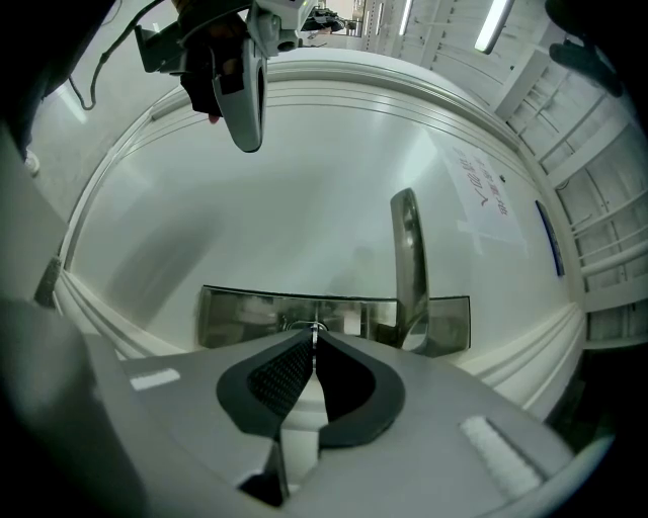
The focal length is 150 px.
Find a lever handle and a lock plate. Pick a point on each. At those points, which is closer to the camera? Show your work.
Lever handle: pixel (407, 259), depth ≈ 10.5 cm
Lock plate: pixel (238, 317), depth ≈ 14.3 cm
Compare the depths: 10.5 < 14.3
Closer to the camera: lever handle
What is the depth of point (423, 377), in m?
0.052
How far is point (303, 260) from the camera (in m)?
0.169
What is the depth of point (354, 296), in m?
0.158
